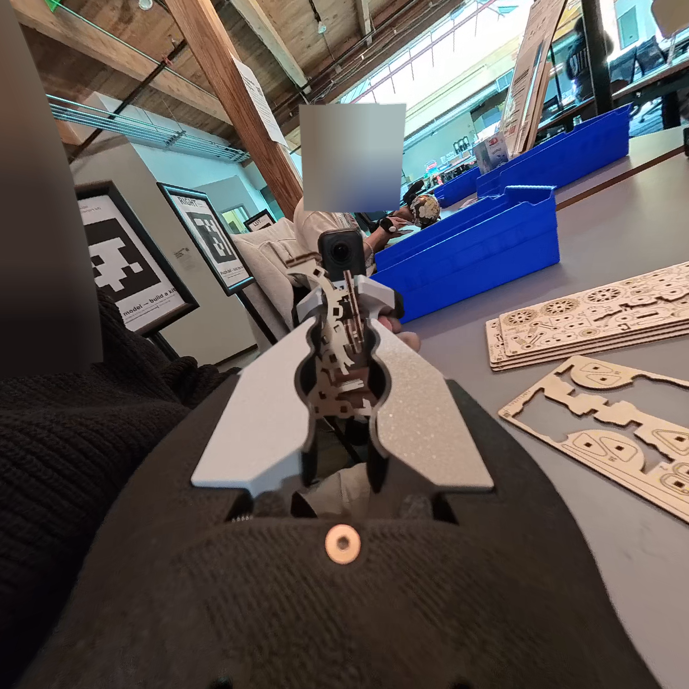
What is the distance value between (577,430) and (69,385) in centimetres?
35.6

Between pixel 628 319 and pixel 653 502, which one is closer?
pixel 653 502

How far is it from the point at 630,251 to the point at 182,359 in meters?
0.57

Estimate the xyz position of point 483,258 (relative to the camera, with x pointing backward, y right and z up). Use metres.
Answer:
(-0.421, 0.203, 0.125)

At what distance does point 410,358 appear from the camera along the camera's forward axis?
0.335ft

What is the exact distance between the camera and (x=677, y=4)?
159.6 cm

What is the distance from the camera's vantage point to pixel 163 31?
2.98 metres

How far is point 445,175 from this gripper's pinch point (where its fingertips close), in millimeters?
5270

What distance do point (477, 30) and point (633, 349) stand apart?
693.3 cm

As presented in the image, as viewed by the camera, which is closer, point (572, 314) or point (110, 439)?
point (110, 439)

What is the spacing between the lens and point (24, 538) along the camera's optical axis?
12.4 centimetres

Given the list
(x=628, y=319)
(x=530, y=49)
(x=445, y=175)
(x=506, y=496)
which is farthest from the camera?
(x=445, y=175)

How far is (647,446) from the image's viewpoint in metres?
0.17

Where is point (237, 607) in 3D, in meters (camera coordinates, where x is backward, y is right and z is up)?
(-0.043, -0.016, -0.039)

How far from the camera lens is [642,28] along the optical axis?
395.8cm

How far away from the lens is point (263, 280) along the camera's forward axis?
1156 millimetres

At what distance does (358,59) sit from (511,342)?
646.8cm

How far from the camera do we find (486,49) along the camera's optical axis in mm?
4697

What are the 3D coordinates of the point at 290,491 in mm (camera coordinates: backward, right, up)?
(-73, -14, -37)

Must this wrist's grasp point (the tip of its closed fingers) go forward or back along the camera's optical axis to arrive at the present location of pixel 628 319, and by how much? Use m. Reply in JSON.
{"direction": "forward", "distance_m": 0.090}

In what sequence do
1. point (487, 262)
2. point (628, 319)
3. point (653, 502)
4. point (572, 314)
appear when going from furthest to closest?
1. point (487, 262)
2. point (572, 314)
3. point (628, 319)
4. point (653, 502)

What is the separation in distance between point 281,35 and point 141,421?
569.9 cm

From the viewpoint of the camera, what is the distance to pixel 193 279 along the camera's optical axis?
390.8cm

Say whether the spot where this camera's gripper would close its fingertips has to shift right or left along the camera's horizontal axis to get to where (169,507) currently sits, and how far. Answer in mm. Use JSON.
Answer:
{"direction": "left", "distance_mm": 36}

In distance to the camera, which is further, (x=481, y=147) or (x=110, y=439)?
(x=481, y=147)

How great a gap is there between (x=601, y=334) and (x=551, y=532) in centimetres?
26.3

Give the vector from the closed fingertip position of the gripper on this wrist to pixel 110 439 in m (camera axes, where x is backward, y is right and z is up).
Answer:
(-0.014, -0.135, -0.069)
